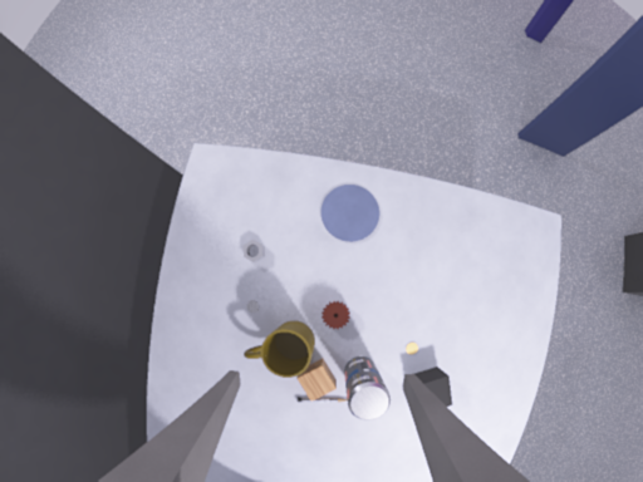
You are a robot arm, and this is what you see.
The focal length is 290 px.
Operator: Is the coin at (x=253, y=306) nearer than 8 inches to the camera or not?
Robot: no
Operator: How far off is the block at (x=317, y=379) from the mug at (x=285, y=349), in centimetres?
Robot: Around 7.6 centimetres.
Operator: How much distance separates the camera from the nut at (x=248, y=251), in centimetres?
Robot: It's about 45.9 centimetres away.
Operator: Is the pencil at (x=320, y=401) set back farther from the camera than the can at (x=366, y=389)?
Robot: yes
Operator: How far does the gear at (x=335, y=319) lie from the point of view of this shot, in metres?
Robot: Around 0.426 metres.
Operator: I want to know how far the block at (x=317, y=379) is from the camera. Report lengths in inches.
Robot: About 15.4 inches.
